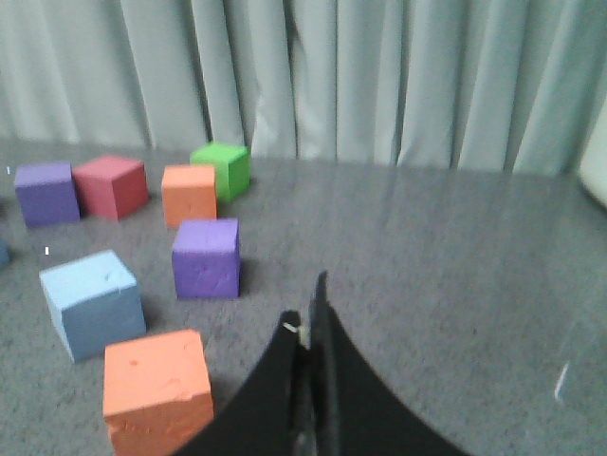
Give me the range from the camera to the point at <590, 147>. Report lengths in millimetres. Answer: Its depth is about 679mm.
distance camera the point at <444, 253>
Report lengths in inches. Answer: Roughly 21.6in.
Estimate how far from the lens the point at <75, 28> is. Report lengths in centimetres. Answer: Looks like 76.2cm.
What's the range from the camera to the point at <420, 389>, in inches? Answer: The point at <420, 389> sits about 14.8in away.
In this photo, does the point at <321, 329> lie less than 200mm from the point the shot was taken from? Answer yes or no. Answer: Yes.
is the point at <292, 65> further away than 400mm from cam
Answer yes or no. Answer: Yes.
